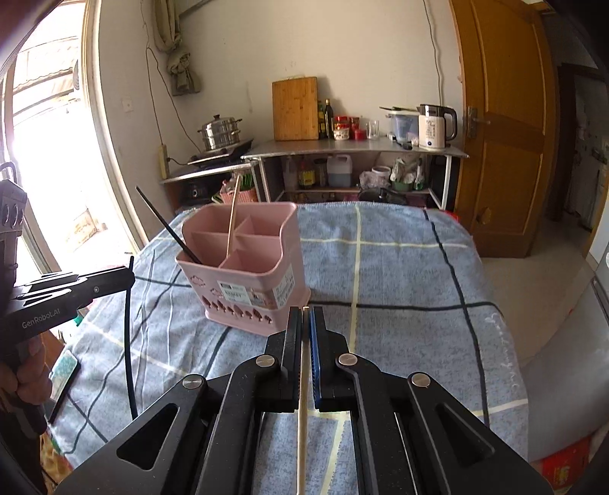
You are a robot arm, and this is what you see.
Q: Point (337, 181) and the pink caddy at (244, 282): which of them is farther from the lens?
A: Point (337, 181)
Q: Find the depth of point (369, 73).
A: 111.0 cm
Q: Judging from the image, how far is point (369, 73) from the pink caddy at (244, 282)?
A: 154.4 cm
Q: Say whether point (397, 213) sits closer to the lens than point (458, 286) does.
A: No
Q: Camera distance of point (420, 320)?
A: 27.3 cm
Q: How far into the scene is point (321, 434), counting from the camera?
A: 18.1 cm
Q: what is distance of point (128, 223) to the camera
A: 118.9 cm
